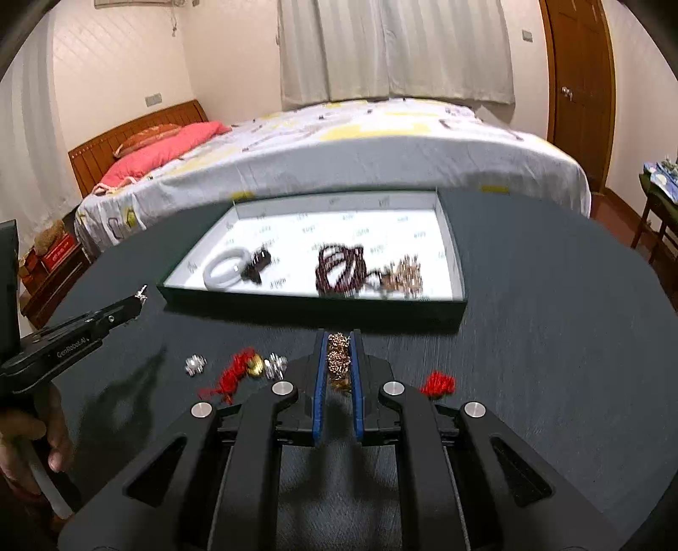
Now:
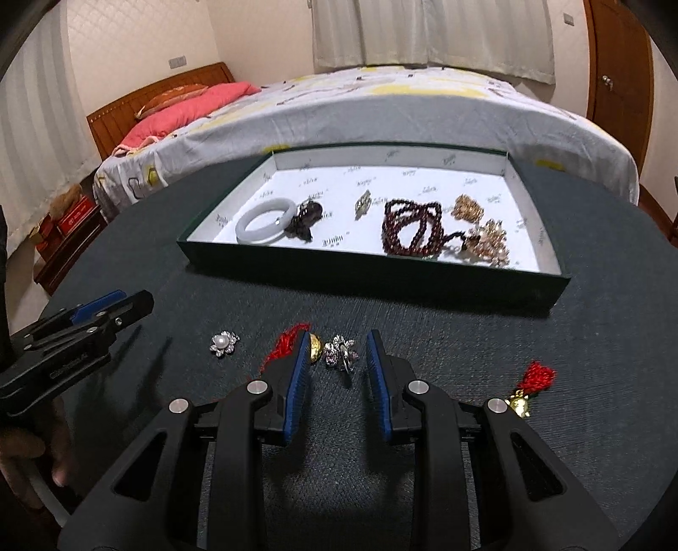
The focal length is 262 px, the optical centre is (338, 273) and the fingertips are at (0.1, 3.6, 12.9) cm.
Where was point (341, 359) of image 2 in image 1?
[277, 373]
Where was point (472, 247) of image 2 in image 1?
[387, 281]
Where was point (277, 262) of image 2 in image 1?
[234, 302]
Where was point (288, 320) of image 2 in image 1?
[241, 346]
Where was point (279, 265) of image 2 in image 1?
[235, 305]
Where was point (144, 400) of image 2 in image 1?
[138, 410]
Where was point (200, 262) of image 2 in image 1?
[175, 303]
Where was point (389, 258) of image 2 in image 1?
[319, 296]
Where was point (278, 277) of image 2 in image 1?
[235, 313]
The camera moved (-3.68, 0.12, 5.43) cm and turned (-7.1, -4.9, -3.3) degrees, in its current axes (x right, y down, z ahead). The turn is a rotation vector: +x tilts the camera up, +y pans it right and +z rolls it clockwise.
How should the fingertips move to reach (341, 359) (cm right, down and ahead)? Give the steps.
Same point in image 1: (277, 373)
Lens distortion: too large to triangulate
Estimated depth ≈ 14.7 cm
Right of the camera ≈ 0.2 cm
Down from the camera ≈ 5.0 cm
Offset = (right, down, depth) - fingertips = (0.2, 5.0, 14.7) - (0.1, 3.6, 12.9) = (0.1, 1.4, 1.8) cm
Between the fingers? maybe
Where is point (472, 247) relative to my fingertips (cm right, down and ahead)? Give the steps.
Same point in image 1: (387, 281)
Lens distortion: too large to triangulate
Estimated depth ≈ 18.5 cm
Right of the camera ≈ 10.5 cm
Down from the camera ≈ -2.0 cm
Offset = (right, down, depth) - fingertips = (10.5, -2.0, 18.5) - (0.1, 3.6, 12.9) = (10.4, -5.6, 5.6) cm
Between the fingers? no
